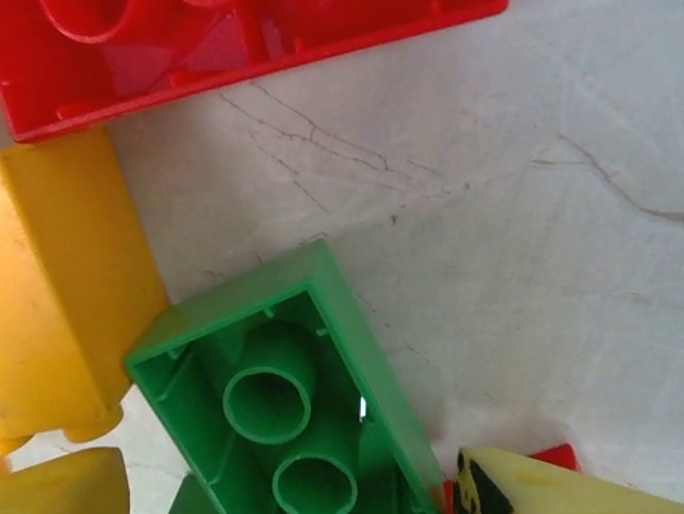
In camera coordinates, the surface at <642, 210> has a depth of 9.8 centimetres.
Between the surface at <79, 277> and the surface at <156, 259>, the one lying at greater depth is the surface at <156, 259>.
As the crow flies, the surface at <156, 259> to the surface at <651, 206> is 8.2 centimetres.
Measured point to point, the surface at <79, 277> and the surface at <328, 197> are 4.2 centimetres apart.
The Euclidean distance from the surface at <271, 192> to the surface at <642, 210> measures 5.9 centimetres.
